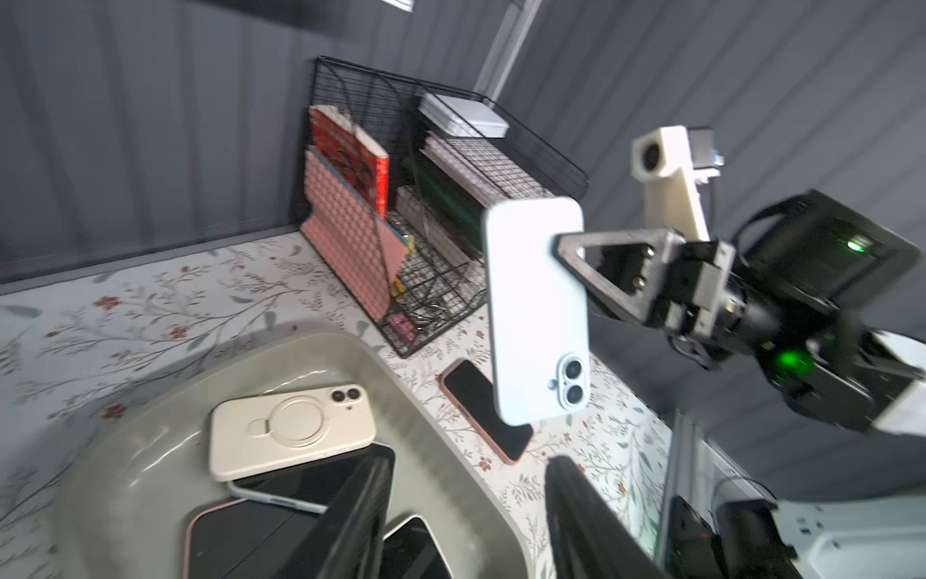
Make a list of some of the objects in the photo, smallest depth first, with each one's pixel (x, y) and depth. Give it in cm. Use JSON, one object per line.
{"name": "gray plastic bin", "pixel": [126, 509], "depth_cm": 26.7}
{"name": "black smartphone", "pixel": [241, 539], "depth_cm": 27.5}
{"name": "beige phone case", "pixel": [250, 436], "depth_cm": 31.0}
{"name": "black smartphone", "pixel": [310, 487], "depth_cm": 31.1}
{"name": "black smartphone", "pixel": [411, 551], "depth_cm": 32.1}
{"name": "red book", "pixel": [362, 162], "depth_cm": 41.2}
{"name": "pink folder", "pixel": [365, 253], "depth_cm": 45.6}
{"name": "black smartphone", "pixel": [464, 384], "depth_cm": 48.7}
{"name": "black wire basket", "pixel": [442, 281], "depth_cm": 62.8}

